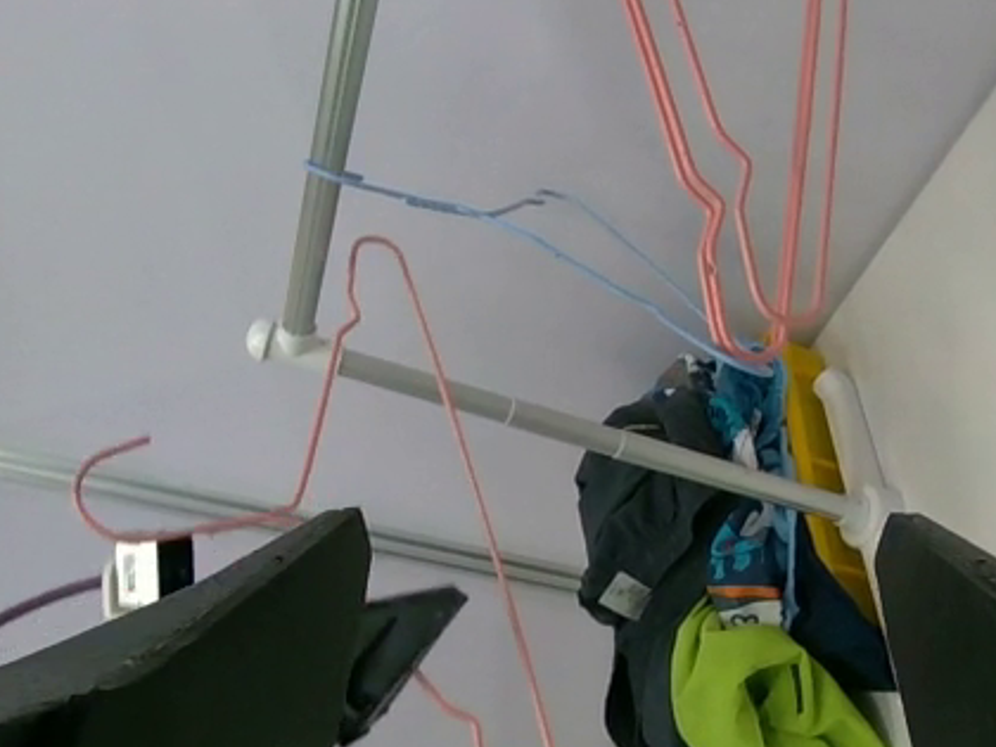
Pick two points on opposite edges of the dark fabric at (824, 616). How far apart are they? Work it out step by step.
Physical span ≈ 5.7 cm
Endpoints: (793, 637), (851, 599)
Span in pixels = √((851 − 793)² + (637 − 599)²) = 69 px
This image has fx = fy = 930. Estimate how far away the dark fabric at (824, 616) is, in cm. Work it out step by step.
Depth = focal length × physical span / span in pixels = 930 × 5.7 / 69 = 76.8 cm
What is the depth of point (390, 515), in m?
1.167
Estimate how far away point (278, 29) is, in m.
0.753
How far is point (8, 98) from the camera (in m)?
0.785
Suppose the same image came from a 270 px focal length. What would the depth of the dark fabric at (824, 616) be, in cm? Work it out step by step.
Depth = focal length × physical span / span in pixels = 270 × 5.7 / 69 = 22.3 cm
